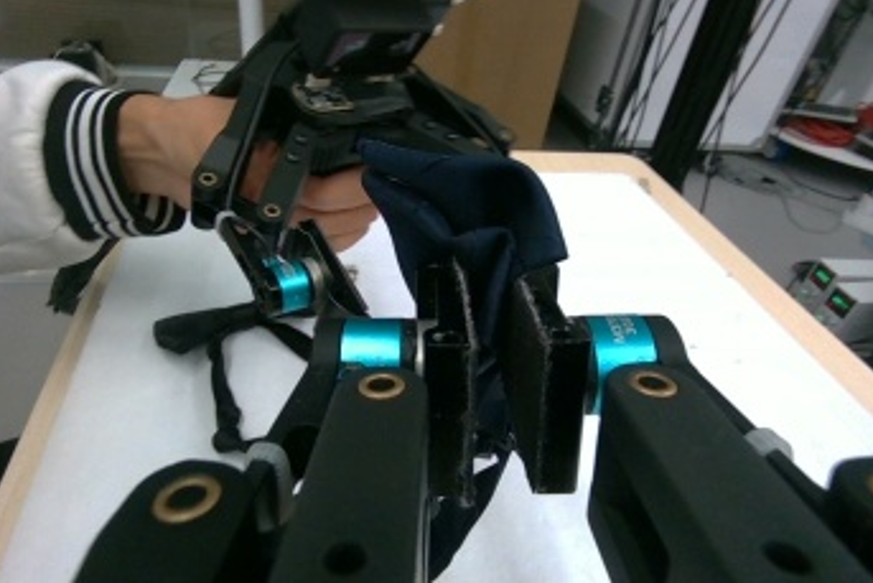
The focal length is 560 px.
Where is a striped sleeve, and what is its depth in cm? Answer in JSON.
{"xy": [108, 212], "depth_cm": 27.4}
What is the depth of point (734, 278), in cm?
48.3
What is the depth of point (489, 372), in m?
0.12
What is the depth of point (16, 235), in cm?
28.0
